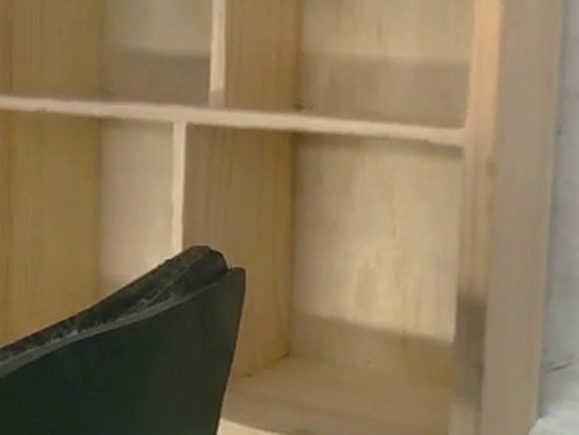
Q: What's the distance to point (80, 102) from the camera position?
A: 9.5in
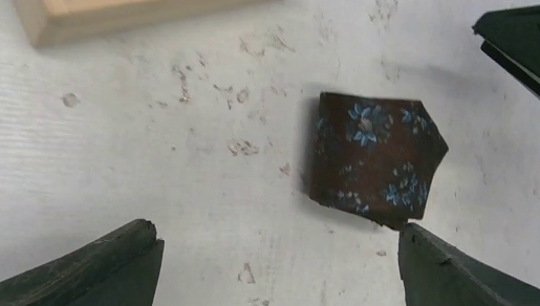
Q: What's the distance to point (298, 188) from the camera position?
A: 12.1in
